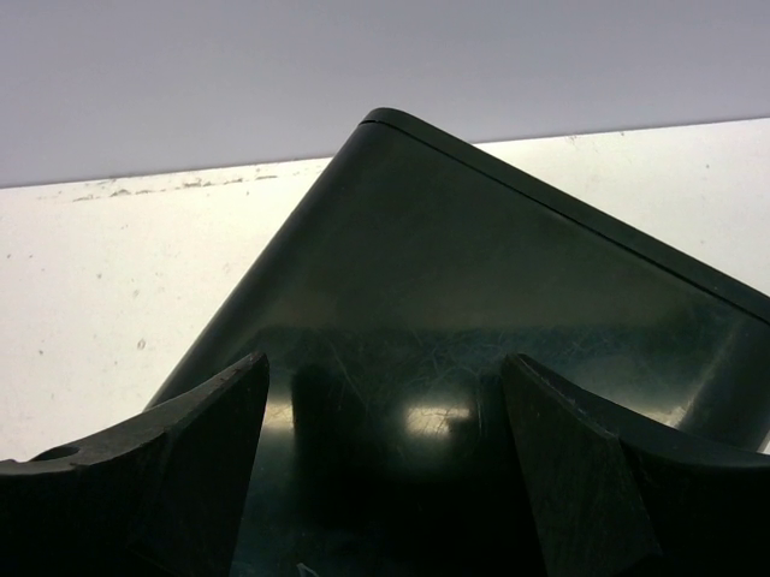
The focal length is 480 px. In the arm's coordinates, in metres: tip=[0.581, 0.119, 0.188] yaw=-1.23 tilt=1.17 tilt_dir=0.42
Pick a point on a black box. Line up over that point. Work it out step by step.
Black box: at (481, 313)
Where the gripper would land: (391, 372)
Offset right in the picture: about 0.031 m
Offset up in the picture: about 0.019 m
Picture right, in the arm's axes = (cos(yaw), sin(yaw)) = (cos(-1.23), sin(-1.23)) = (0.334, -0.942)
Picture up, in the arm's axes = (-sin(yaw), cos(yaw)) = (0.942, 0.334)
Move = offset right * picture right + offset up * picture up = 0.031 * (0.334, -0.942) + 0.019 * (0.942, 0.334) = (0.028, -0.023) m
Target = tip + move = (0.581, 0.119) + (0.028, -0.023) = (0.609, 0.096) m
Distance to move = sqrt(0.028^2 + (-0.023)^2) = 0.036 m
Lined up already (within 0.02 m)? 0.036 >= 0.02, so no
